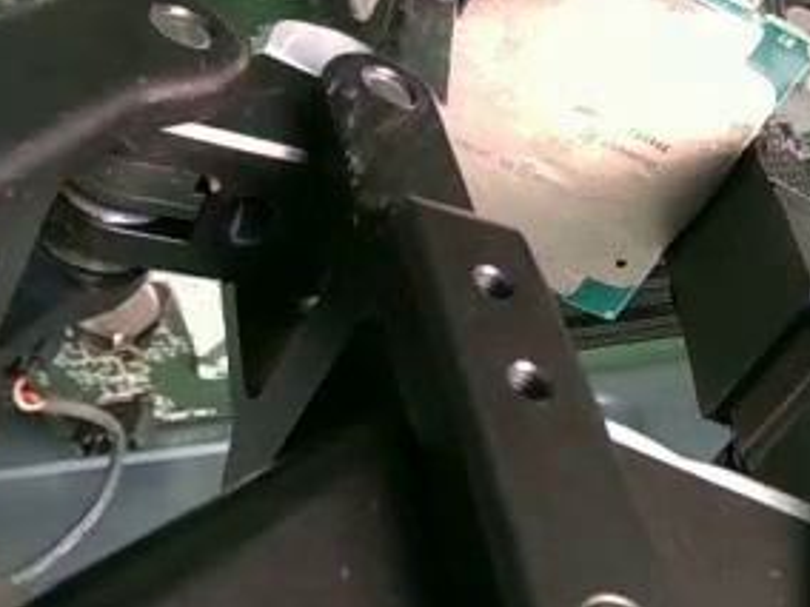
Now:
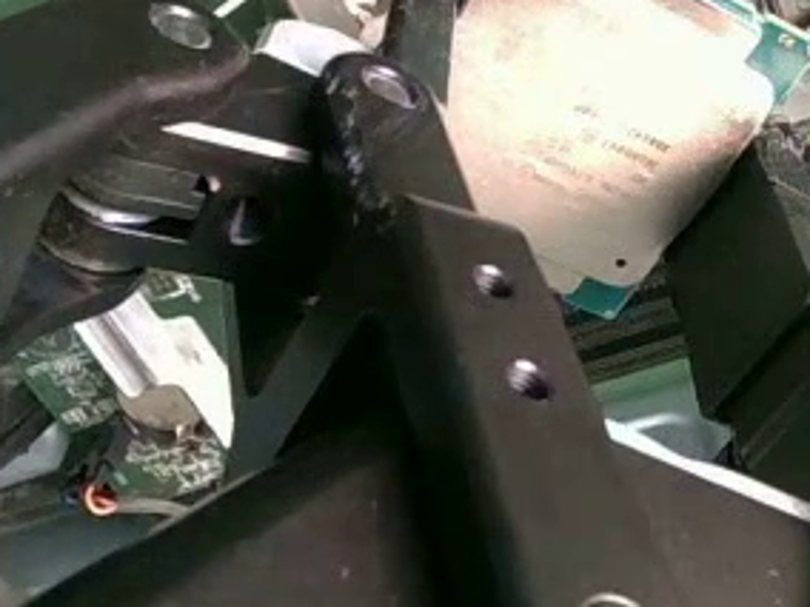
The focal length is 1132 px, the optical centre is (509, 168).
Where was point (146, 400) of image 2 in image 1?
hidden
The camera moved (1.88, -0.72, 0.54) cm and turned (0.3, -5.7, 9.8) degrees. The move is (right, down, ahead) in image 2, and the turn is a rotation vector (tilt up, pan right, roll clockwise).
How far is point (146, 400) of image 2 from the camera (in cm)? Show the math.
Same point in image 1: hidden, so can't triangulate
Depth ~ 23.8 cm
